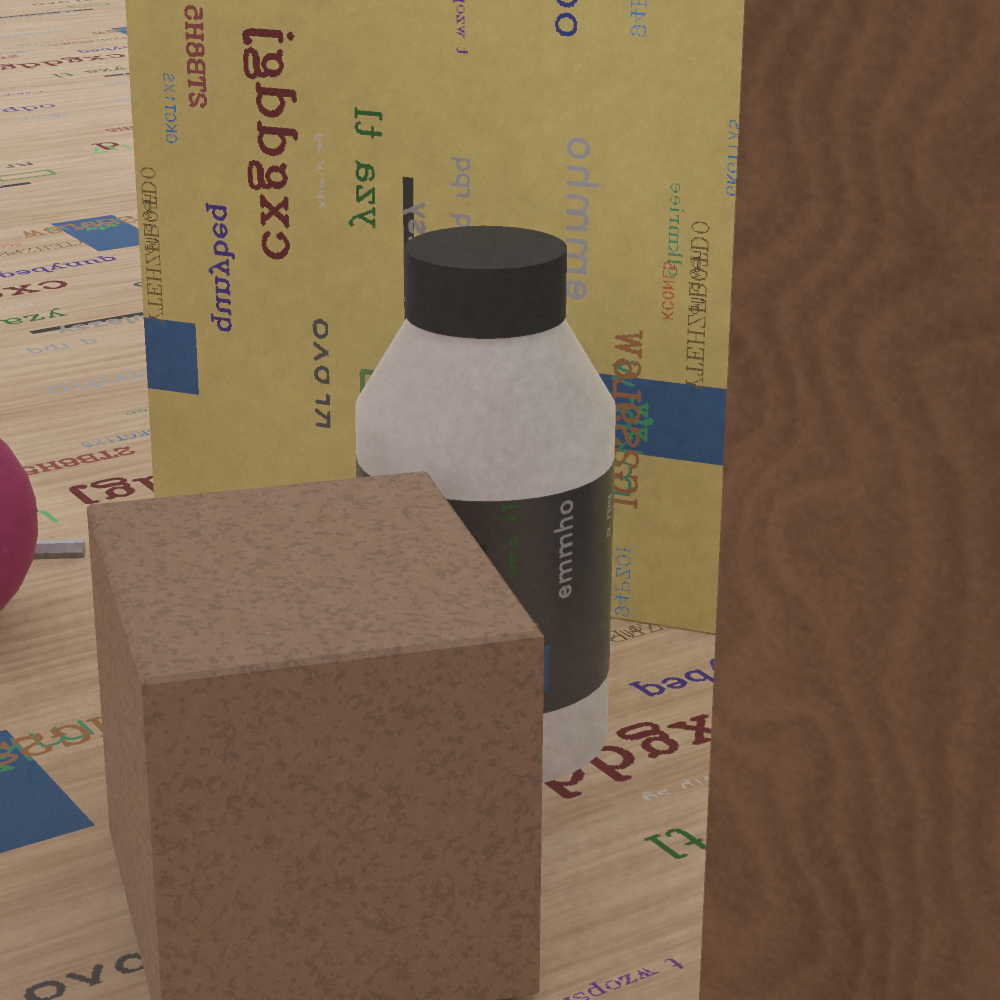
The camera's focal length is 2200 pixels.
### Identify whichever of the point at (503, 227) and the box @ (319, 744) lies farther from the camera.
the point at (503, 227)

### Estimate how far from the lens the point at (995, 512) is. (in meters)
roughly 0.240m

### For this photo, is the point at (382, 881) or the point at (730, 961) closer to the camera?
the point at (730, 961)

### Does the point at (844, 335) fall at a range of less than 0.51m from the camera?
yep

